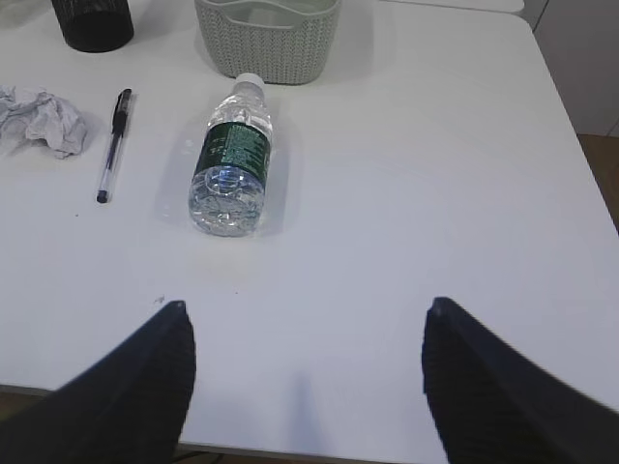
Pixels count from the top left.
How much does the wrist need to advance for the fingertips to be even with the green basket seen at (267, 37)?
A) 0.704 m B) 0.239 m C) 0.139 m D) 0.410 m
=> D
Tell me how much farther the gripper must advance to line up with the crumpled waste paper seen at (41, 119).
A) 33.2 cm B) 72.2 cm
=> A
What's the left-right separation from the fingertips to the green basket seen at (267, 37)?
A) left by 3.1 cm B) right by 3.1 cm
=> A
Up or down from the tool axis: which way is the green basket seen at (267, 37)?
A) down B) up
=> B
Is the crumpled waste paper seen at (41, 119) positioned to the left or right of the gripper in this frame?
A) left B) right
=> A
